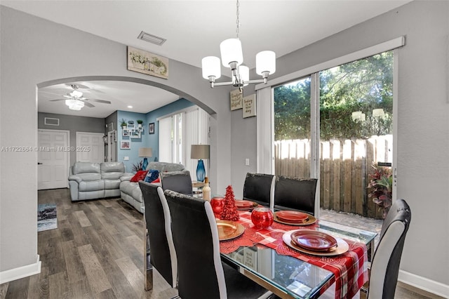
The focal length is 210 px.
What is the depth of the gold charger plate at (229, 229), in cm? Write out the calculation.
Edge pixels: (217, 229), (245, 229)
Physical size ~ 17.9 cm
Size in pixels = 245 - 217 = 28 px
Depth = focal length * physical size / size in pixels = 210 * 17.9 / 28 = 134.2 cm
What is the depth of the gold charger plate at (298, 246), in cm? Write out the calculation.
Edge pixels: (282, 237), (348, 249)
Physical size ~ 34.9 cm
Size in pixels = sqrt((348 - 282)**2 + (249 - 237)**2) = 67 px
Depth = focal length * physical size / size in pixels = 210 * 34.9 / 67 = 109.4 cm
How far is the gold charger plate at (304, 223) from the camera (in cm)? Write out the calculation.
Edge pixels: (273, 217), (317, 220)
Physical size ~ 31.5 cm
Size in pixels = sqrt((317 - 273)**2 + (220 - 217)**2) = 44 px
Depth = focal length * physical size / size in pixels = 210 * 31.5 / 44 = 150.3 cm
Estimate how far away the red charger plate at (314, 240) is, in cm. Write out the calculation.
Edge pixels: (290, 236), (337, 245)
Physical size ~ 26.4 cm
Size in pixels = sqrt((337 - 290)**2 + (245 - 236)**2) = 48 px
Depth = focal length * physical size / size in pixels = 210 * 26.4 / 48 = 115.5 cm
